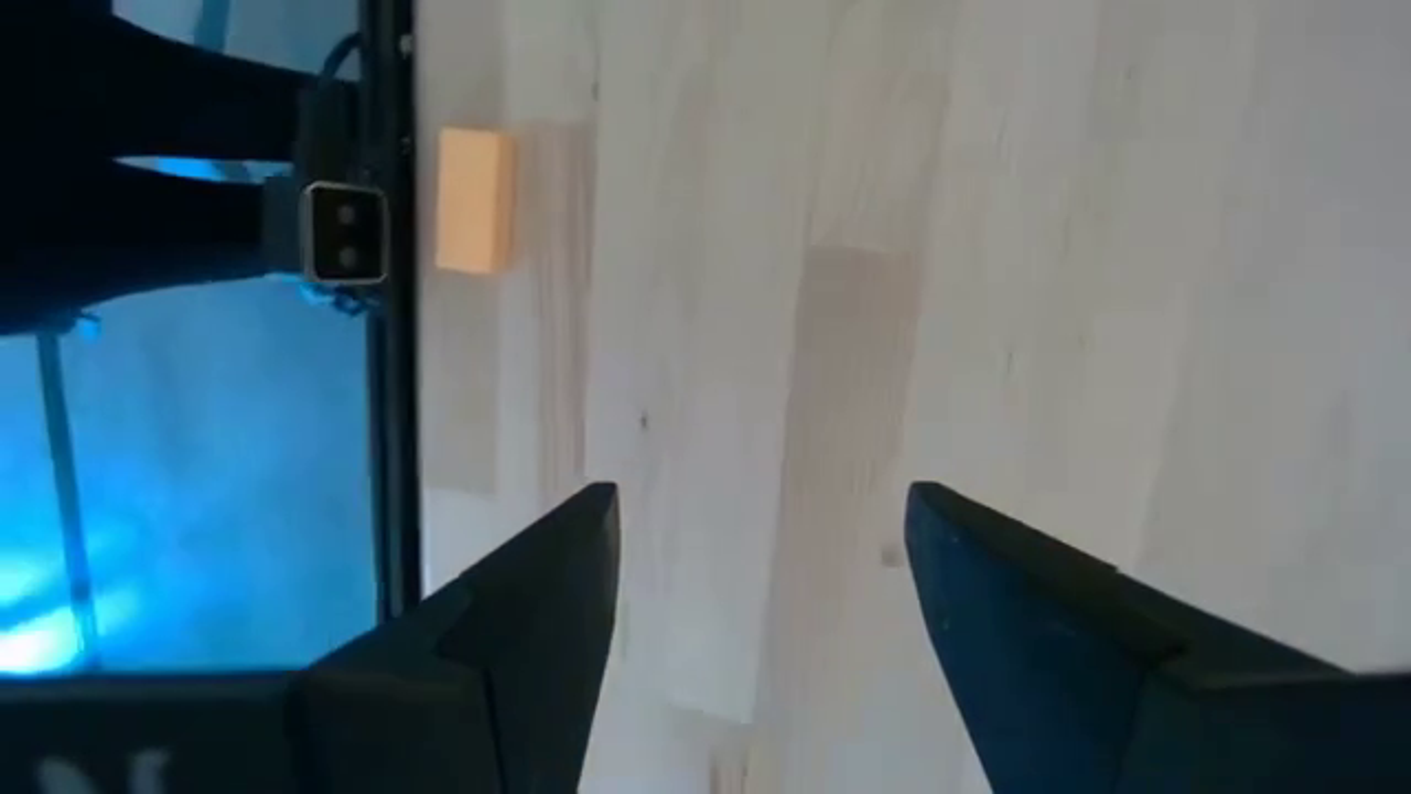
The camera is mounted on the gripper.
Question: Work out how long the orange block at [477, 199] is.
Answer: 6.5 cm

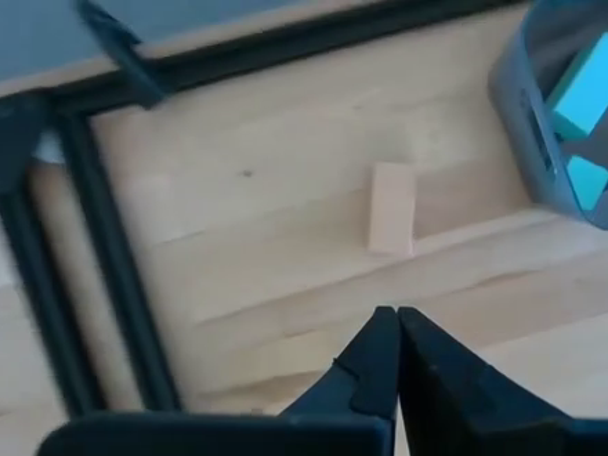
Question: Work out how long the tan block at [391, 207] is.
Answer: 6.8 cm

